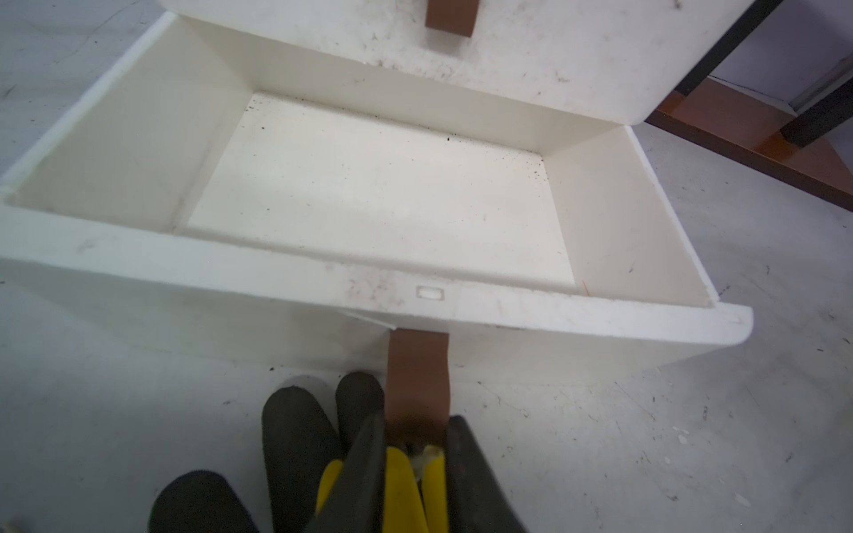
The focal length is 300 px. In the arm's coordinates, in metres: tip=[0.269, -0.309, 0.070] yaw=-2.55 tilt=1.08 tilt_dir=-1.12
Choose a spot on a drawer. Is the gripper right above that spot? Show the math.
Drawer: pixel (271, 200)
Spot straight below the gripper: (420, 431)
Gap right in the image ≈ -0.079 m
Gap up in the image ≈ 0.115 m
Image right, in the arm's axes = (cos(yaw), sin(yaw)) = (cos(-2.55), sin(-2.55)) = (-0.830, -0.558)
Image up, in the arm's axes = (-sin(yaw), cos(yaw)) = (0.558, -0.830)
Move = gap right · image right + gap up · image up = -0.079 · (-0.830, -0.558) + 0.115 · (0.558, -0.830) = (0.130, -0.051) m
Target = tip + move = (0.269, -0.309) + (0.130, -0.051) = (0.399, -0.360) m
Length of the move = √(0.130² + (-0.051)²) = 0.140 m
Lined up (within 0.02 m)? 0.140 ≥ 0.02, so no
